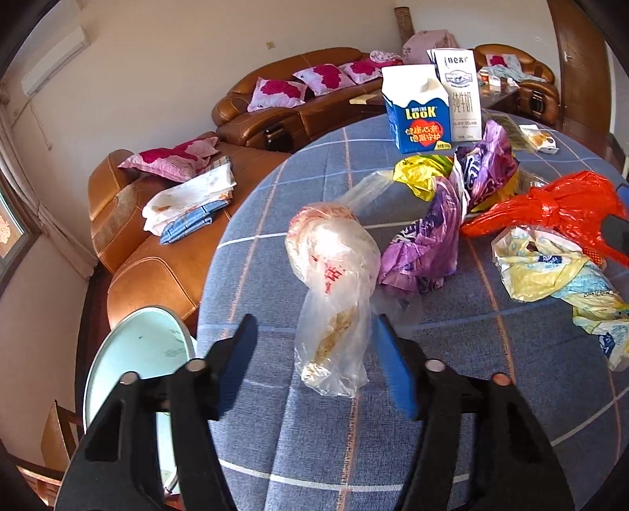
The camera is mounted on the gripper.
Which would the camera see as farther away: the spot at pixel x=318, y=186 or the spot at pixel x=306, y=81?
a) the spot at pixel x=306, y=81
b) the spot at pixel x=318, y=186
a
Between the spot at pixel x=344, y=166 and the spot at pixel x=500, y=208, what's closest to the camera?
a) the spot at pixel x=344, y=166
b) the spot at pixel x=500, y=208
b
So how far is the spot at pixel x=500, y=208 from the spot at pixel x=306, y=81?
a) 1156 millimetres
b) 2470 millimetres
b
